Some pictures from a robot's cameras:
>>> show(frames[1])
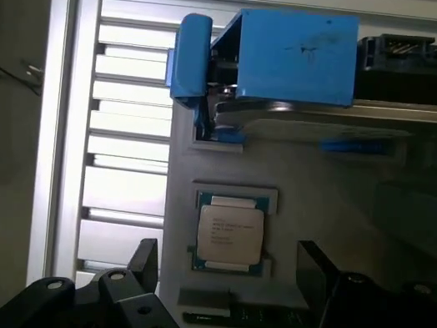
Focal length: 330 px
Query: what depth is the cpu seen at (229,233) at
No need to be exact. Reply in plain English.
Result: About 22 cm from the camera.
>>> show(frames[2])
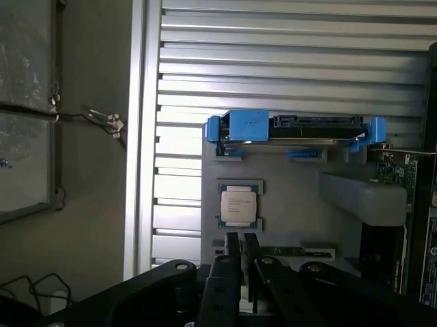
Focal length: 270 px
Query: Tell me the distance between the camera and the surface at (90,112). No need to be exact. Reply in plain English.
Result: 116 cm or so.
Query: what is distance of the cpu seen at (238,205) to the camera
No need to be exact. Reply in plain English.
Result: 32 cm from the camera.
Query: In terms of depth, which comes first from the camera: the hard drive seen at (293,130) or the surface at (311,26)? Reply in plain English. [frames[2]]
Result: Going with the hard drive seen at (293,130).
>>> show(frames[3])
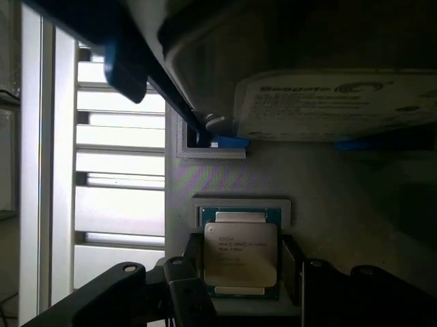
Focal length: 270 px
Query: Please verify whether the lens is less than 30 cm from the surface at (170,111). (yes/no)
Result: yes
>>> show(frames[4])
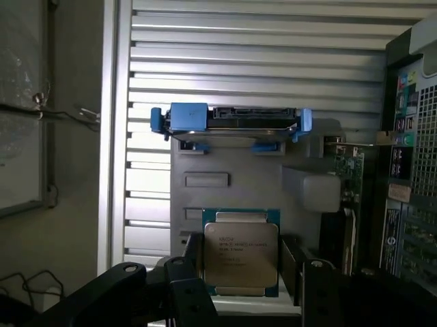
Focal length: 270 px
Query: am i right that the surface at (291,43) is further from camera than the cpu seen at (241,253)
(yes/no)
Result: yes
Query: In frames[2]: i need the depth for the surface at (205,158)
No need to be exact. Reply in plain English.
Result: About 33 cm.
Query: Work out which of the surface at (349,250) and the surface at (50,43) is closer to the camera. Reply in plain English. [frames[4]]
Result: The surface at (349,250).
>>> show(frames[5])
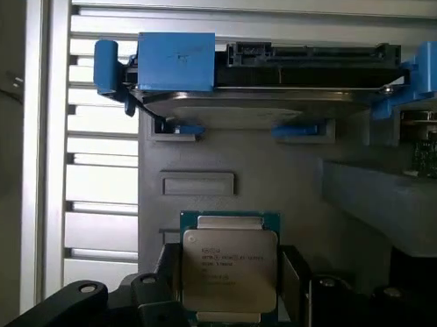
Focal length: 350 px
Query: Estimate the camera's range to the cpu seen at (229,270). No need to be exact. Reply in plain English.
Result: Close to 15 cm.
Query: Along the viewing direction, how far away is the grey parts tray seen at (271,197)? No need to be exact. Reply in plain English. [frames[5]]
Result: Around 27 cm.
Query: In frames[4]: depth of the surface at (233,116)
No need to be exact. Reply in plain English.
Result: Approximately 20 cm.
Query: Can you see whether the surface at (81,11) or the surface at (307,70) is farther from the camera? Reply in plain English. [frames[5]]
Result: My answer is the surface at (81,11).
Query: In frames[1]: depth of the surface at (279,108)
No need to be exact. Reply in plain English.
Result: I'd estimate 8 cm.
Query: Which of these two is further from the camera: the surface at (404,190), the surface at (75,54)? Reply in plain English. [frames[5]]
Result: The surface at (75,54) is the farther one.
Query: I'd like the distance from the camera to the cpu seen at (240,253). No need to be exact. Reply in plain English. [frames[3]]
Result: 15 cm or so.
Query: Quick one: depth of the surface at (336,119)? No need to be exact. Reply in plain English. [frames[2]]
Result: About 18 cm from the camera.
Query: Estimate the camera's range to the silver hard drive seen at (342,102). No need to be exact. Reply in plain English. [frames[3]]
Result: About 6 cm from the camera.
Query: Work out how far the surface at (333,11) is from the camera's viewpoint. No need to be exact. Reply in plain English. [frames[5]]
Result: Its depth is about 27 cm.
